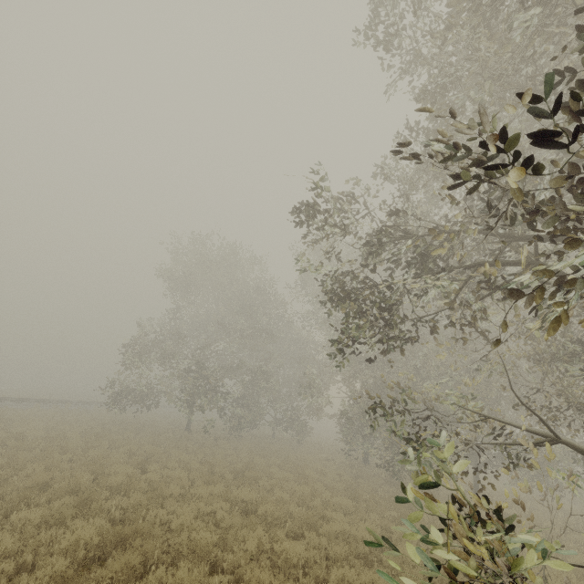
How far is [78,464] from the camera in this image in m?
11.5

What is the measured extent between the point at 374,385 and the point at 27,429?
19.7m

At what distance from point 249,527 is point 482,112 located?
9816 mm

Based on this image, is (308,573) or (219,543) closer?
(308,573)

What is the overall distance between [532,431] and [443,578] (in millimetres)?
4493

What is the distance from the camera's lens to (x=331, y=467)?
17672 millimetres

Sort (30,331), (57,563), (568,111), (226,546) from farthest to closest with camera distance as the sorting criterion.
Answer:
1. (30,331)
2. (226,546)
3. (57,563)
4. (568,111)

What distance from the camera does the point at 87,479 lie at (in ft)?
32.7

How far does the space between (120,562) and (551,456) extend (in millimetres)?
7574

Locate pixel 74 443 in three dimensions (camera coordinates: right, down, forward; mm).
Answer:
(-10463, 7305, 14039)

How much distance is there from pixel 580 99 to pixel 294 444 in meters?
28.9

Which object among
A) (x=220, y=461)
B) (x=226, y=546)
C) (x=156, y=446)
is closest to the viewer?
(x=226, y=546)

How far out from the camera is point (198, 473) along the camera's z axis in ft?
39.7

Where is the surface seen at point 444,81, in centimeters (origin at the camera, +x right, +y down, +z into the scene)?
(344, -474, 657)

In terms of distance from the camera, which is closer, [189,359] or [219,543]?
[219,543]

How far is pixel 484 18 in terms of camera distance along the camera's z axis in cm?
556

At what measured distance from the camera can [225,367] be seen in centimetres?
2277

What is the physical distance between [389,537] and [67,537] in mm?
8716

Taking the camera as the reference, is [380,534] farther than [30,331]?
No

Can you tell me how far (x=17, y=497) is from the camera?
283 inches

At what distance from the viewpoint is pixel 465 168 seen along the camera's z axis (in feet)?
8.34
